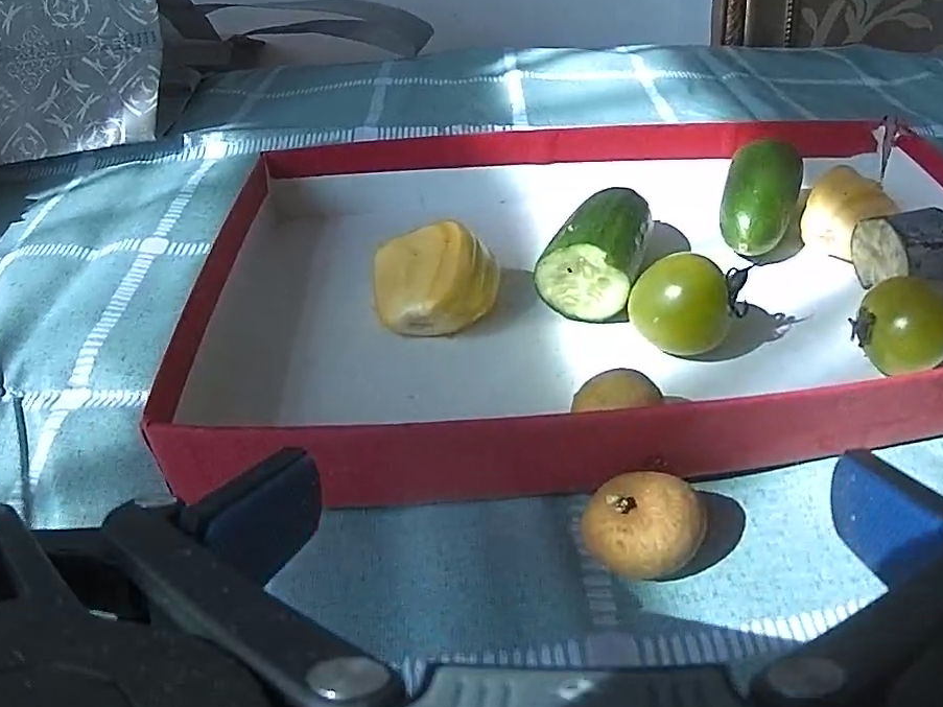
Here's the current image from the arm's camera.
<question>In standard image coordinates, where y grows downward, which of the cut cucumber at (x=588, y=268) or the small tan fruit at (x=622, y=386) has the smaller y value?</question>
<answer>The cut cucumber.</answer>
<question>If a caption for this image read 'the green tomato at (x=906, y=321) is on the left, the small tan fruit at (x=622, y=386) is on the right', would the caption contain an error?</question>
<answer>Yes.</answer>
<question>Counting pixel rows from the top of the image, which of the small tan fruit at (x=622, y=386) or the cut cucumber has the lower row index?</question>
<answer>The cut cucumber.</answer>
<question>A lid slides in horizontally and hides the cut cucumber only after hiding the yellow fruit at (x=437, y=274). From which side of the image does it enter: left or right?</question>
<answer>Left.</answer>
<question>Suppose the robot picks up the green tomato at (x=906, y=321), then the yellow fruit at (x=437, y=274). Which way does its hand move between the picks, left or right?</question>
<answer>Left.</answer>
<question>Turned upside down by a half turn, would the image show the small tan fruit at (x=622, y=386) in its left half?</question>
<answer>Yes.</answer>
